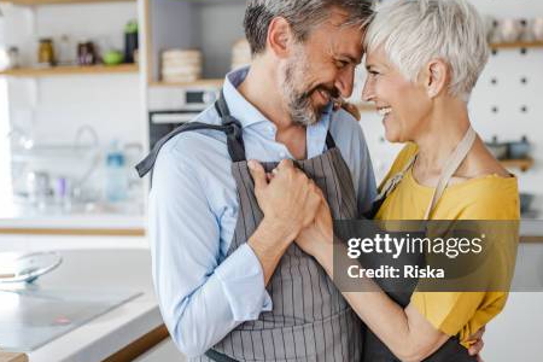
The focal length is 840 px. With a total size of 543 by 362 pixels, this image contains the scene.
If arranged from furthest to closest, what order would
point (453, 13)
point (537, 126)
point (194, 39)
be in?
point (194, 39) → point (537, 126) → point (453, 13)

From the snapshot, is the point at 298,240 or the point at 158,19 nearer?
the point at 298,240

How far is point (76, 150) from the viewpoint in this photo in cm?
515

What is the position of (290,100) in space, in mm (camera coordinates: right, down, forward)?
(35, -152, 1597)

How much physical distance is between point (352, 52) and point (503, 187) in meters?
0.38

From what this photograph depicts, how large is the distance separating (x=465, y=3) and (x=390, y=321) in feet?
1.89

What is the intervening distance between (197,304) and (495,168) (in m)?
0.57

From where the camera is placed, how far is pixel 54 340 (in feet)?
5.78

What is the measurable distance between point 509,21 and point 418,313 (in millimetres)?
2715

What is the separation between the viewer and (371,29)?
154 cm

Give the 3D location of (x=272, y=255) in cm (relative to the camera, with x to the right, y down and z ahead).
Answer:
(0, 13, 145)

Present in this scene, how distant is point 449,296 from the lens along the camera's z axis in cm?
141

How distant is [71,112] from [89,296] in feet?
10.6

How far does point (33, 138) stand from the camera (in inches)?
207

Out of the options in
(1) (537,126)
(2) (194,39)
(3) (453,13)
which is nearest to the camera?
(3) (453,13)

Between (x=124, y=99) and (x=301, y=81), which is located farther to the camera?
(x=124, y=99)

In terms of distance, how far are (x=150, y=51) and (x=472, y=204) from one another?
327cm

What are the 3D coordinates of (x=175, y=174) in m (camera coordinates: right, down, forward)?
(-0.17, -0.01, 1.48)

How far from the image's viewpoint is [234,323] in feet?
4.86

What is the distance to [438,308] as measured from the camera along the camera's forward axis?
1.42 metres

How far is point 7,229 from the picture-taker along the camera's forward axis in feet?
15.3

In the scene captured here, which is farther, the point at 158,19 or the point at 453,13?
the point at 158,19

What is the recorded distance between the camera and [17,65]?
5056mm
